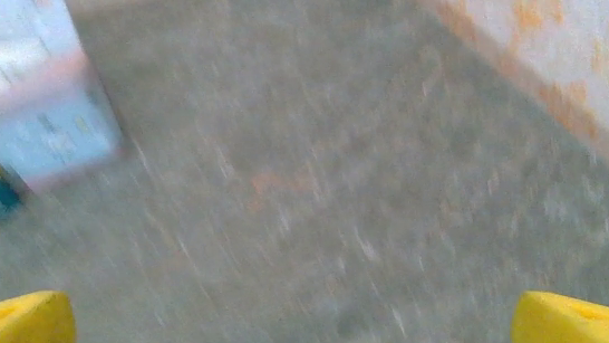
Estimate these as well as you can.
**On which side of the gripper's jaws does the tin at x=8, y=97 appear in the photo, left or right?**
left

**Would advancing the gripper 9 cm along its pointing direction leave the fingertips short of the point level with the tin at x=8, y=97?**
yes

